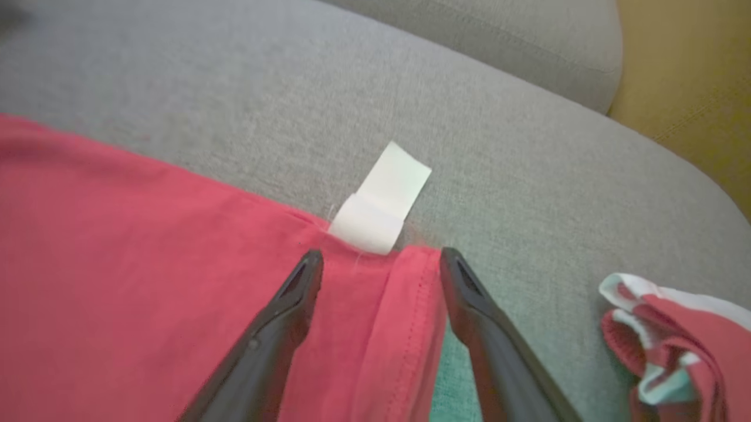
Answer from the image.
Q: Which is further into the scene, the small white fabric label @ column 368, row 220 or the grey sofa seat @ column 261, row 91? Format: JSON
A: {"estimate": "grey sofa seat"}
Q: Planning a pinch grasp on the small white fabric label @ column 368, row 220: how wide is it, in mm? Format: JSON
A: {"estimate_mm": 25}
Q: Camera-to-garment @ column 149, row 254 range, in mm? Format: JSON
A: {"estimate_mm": 102}
